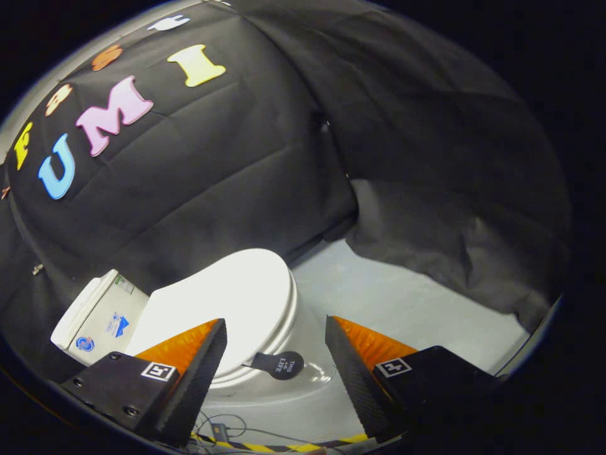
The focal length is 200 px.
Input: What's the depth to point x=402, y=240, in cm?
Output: It's 87.0 centimeters away.
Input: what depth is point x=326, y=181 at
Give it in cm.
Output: It's 93.7 centimeters away.
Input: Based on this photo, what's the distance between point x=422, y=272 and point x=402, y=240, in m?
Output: approx 0.200 meters
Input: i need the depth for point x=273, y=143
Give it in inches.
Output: Point x=273, y=143 sits about 30.3 inches away.
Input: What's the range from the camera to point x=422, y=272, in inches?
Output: About 30.3 inches from the camera.
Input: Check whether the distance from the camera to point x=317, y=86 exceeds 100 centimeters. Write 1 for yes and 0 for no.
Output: 0
